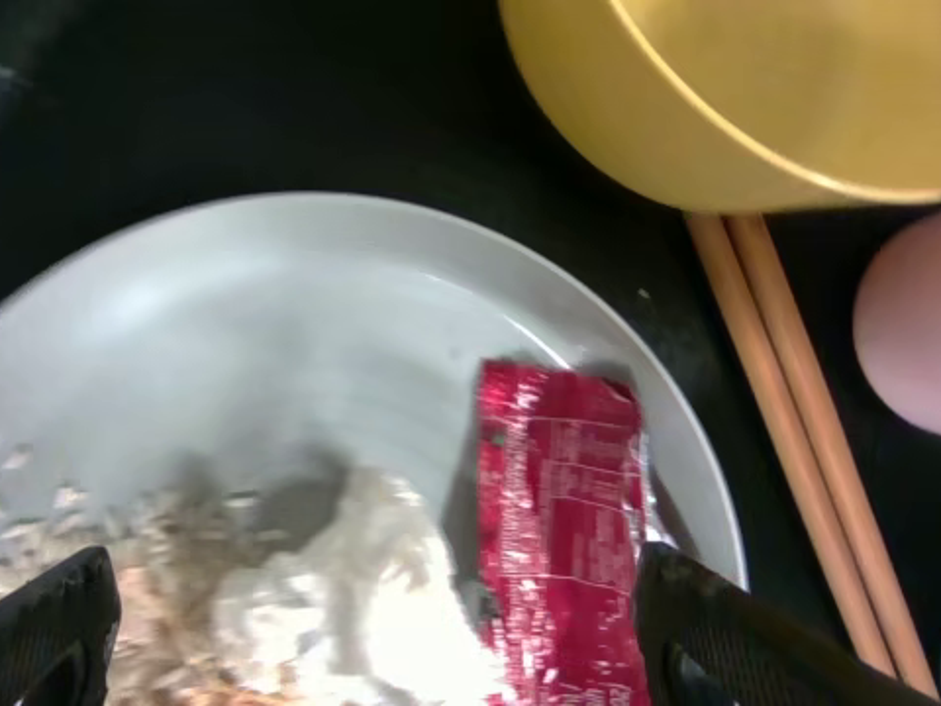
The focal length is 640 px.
In the pointing direction, the distance still to close between the jaws and the plate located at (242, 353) is 2.4 inches.
The left/right gap between the gripper fingers and the red wrapper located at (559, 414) measures 1.7 inches right.
In the photo, the plate is found to the left of the gripper.
Ignoring sideways offset, the red wrapper is ahead of the fingertips along the gripper's pointing direction by 2.2 inches.
